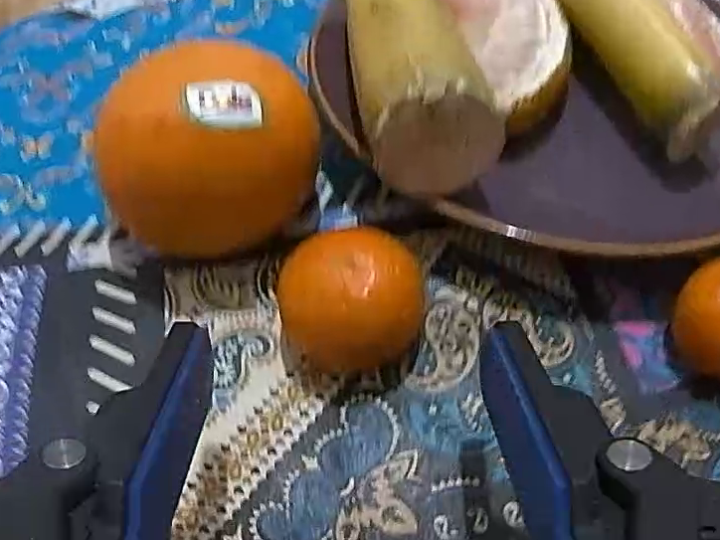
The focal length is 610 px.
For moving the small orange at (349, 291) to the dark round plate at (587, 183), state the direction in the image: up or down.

up

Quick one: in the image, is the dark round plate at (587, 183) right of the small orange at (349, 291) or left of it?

right

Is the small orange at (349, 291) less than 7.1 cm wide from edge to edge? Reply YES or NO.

YES

